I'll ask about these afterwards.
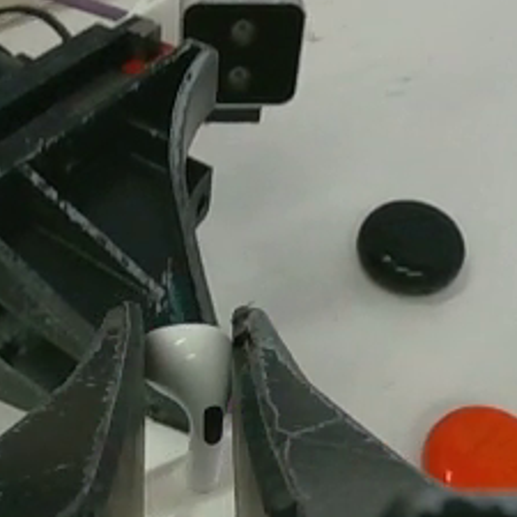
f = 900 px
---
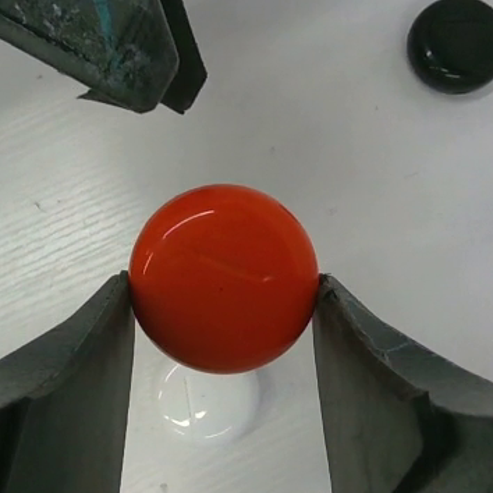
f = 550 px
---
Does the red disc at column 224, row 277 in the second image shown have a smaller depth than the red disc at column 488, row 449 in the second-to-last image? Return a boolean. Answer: True
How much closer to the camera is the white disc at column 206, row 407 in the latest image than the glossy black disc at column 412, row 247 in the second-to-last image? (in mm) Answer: 165 mm
